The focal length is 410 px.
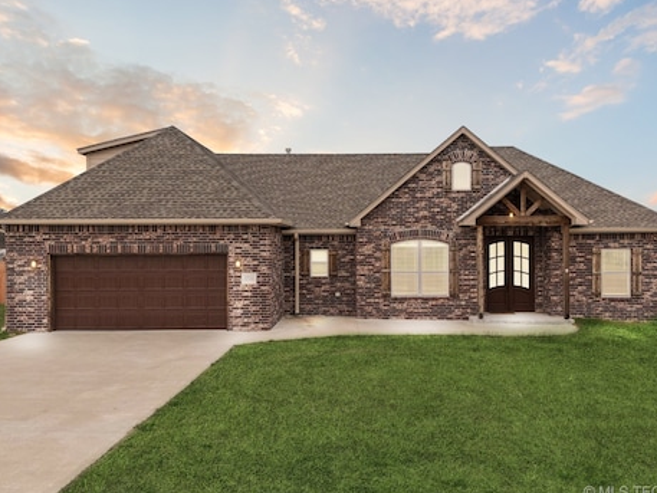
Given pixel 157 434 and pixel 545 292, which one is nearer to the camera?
pixel 157 434

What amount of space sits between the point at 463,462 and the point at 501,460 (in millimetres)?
459

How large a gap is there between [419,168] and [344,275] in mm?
4510

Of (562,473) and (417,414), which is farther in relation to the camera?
(417,414)

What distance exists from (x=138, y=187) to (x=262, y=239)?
4.49 m

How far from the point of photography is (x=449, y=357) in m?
9.17

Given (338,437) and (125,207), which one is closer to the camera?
(338,437)

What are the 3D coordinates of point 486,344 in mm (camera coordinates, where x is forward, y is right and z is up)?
(10302, 4022, -2478)

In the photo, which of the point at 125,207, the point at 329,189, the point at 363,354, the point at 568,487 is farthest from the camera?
the point at 329,189

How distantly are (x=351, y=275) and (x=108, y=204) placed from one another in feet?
26.6

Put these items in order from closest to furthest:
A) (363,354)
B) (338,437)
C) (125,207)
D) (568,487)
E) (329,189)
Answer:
(568,487)
(338,437)
(363,354)
(125,207)
(329,189)

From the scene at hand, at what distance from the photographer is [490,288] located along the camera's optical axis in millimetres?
14345

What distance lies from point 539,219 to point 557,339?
3.93m

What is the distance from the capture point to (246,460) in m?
4.82

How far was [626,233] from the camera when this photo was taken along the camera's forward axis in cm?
1357

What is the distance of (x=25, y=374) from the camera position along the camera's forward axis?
8562 millimetres

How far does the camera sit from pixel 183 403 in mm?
6674

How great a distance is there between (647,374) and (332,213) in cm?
1040

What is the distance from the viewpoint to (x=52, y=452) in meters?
5.21

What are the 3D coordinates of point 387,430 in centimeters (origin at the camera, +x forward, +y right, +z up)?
(557, 81, -250)

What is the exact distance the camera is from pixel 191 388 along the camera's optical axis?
24.2 ft

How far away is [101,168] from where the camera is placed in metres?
14.2

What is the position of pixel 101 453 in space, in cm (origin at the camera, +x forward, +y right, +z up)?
(512, -276, -252)
